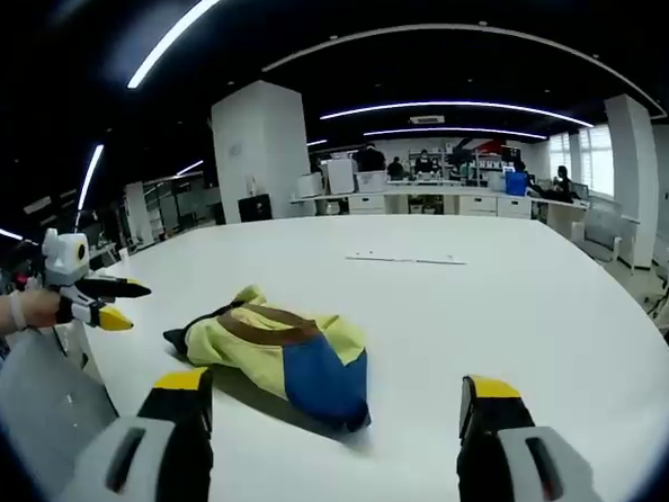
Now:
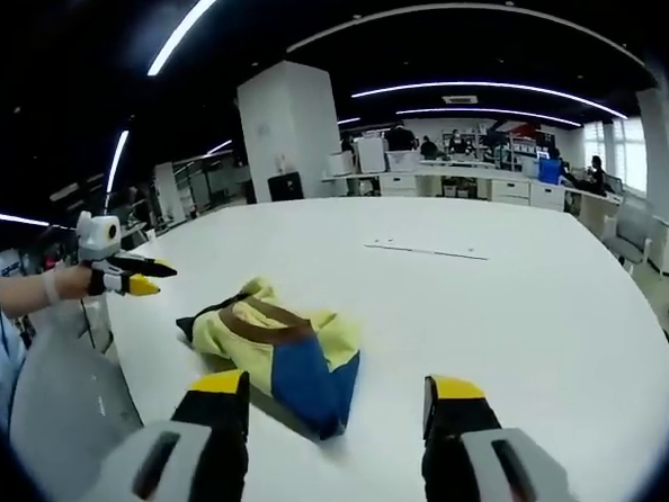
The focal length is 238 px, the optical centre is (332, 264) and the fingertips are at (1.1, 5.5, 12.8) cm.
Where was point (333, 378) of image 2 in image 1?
[348, 372]
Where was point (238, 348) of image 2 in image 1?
[243, 352]
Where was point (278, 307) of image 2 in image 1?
[281, 310]
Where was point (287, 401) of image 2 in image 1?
[302, 399]
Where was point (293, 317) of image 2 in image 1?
[297, 319]
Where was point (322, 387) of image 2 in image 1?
[338, 383]
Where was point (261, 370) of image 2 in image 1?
[272, 371]
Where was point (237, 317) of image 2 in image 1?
[238, 321]
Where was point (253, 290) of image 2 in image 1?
[249, 298]
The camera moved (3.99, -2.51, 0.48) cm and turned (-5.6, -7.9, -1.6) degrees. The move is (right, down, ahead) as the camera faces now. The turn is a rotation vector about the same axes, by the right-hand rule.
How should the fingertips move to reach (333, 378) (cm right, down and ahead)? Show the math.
In image 1: (348, 372)
Lens distortion: small
Corrected for the turn = (348, 372) rotated by (5.6, 7.9, 1.6) degrees = (378, 347)
Disparity in x = 378 − 333 = 45 px
Pixels from centre = 378 − 332 = 46 px
Depth = (focal length × move right − pixels from centre × move ahead) / disparity = (238 × 3.99 − 46 × 0.48) / 45 = (949.62 − 22.08) / 45 = 927.54 / 45 = 20.6 cm
Right of the camera ≈ 0.1 cm
Down from the camera ≈ 10.7 cm
Offset = (right, down, depth) − fingertips = (0.1, 10.7, 20.6) − (1.1, 5.5, 12.8) = (-1.0, 5.2, 7.8) cm
If I closed now, would that point be between the fingertips? no
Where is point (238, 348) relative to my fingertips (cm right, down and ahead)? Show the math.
In image 1: (243, 352)
Lens distortion: small
Corrected for the turn = (243, 352) rotated by (5.6, 7.9, 1.6) degrees = (279, 322)
Disparity in x = 279 − 238 = 41 px
Pixels from centre = 279 − 332 = -53 px
Depth = (focal length × move right − pixels from centre × move ahead) / disparity = (238 × 3.99 − (-53) × 0.48) / 41 = (949.62 − (-25.44)) / 41 = 975.06 / 41 = 23.8 cm
Right of the camera ≈ -10.5 cm
Down from the camera ≈ 9.3 cm
Offset = (right, down, depth) − fingertips = (-10.5, 9.3, 23.8) − (1.1, 5.5, 12.8) = (-11.6, 3.8, 11.0) cm
If I closed now, would that point be between the fingertips? no
